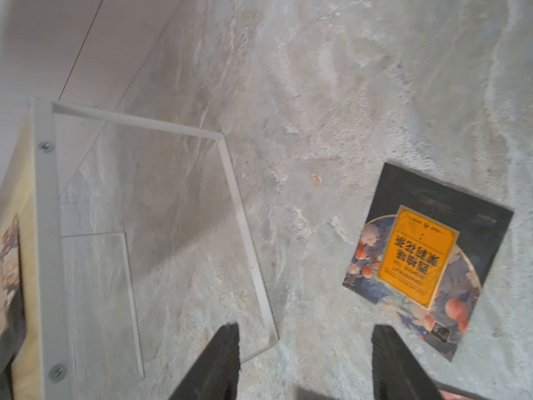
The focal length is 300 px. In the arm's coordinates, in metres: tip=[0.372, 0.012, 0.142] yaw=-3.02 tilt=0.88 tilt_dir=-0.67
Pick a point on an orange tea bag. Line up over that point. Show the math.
Orange tea bag: at (424, 257)
Spot straight below the gripper: (435, 272)
Error right in the picture ≈ -0.006 m
Error up in the picture ≈ 0.008 m
Picture right, in the arm's axes = (cos(yaw), sin(yaw)) = (cos(-3.02), sin(-3.02)) = (-0.993, -0.121)
Picture up, in the arm's axes = (-sin(yaw), cos(yaw)) = (0.121, -0.993)
Move = error right × picture right + error up × picture up = -0.006 × (-0.993, -0.121) + 0.008 × (0.121, -0.993) = (0.007, -0.007) m
Target = tip + move = (0.372, 0.012) + (0.007, -0.007) = (0.379, 0.005) m
Distance to move = √(0.007² + (-0.007)²) = 0.010 m
Lined up before the move (within 0.02 m)? 0.010 < 0.02, so yes
